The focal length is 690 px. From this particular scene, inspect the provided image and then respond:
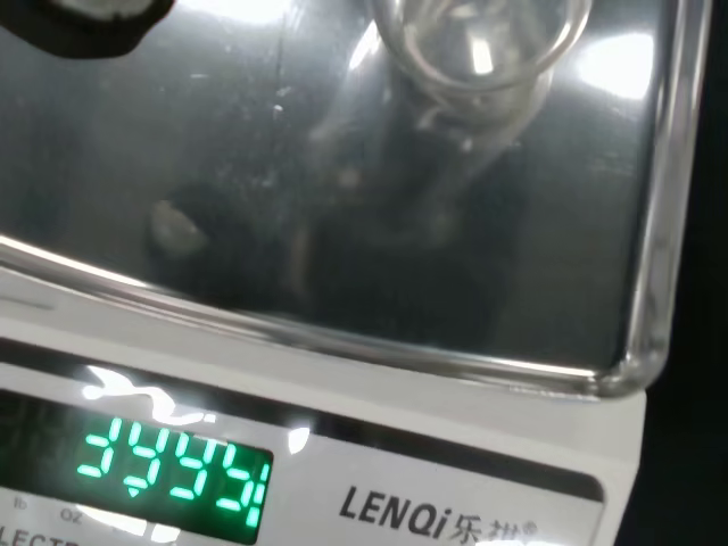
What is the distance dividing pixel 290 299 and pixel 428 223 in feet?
0.122

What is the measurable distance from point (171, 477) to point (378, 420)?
0.053 meters

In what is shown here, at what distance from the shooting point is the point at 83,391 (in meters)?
0.168

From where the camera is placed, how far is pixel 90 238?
6.32 inches

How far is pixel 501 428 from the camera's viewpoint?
16.2cm

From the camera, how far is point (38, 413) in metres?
0.169

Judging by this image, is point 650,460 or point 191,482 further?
point 650,460

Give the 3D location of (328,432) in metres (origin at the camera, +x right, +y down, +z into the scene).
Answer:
(-0.009, 0.038, 0.165)

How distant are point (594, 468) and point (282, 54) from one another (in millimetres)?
124

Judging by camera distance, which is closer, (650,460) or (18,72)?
(18,72)

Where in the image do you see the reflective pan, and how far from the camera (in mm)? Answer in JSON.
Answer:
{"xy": [229, 171], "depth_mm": 165}

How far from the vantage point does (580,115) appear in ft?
0.564

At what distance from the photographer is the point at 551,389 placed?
15.8cm

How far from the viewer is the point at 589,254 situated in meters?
0.164

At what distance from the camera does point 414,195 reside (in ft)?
0.546

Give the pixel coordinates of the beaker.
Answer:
[478, 47]

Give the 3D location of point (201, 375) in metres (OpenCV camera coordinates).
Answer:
(-0.039, 0.024, 0.165)

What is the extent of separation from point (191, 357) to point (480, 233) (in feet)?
0.244
